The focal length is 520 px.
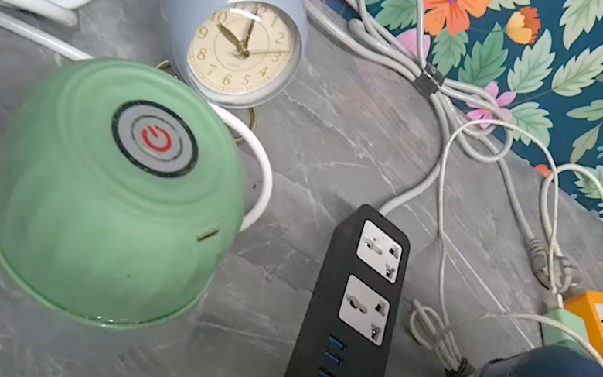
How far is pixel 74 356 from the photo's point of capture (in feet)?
0.79

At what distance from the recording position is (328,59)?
1.611ft

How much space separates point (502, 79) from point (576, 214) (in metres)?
0.20

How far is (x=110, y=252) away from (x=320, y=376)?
5.61 inches

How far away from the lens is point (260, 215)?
1.145 feet

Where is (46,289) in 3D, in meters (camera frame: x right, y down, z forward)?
(-0.087, 0.034, 0.185)

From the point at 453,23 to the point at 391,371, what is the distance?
14.58 inches

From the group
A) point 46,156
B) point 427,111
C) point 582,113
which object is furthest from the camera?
point 582,113

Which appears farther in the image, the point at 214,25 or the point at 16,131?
the point at 214,25

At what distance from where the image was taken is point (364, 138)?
0.46 metres

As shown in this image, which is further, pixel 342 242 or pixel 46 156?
pixel 342 242

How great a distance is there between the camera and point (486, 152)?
580 mm

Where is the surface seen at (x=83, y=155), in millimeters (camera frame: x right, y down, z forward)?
(-65, -8, 169)

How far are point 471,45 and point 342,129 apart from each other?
21.8 centimetres

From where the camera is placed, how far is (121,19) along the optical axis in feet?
1.22

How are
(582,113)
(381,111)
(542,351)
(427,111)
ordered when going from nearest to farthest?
(542,351)
(381,111)
(427,111)
(582,113)

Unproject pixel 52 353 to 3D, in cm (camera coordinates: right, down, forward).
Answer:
(-11.2, 7.1, 23.7)

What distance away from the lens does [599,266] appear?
605 millimetres

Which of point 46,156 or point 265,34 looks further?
point 265,34

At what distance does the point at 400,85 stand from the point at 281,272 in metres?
0.28

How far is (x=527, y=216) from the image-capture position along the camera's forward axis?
56.2cm

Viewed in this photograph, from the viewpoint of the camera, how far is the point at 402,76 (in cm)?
55.6

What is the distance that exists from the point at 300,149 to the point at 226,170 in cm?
21.3
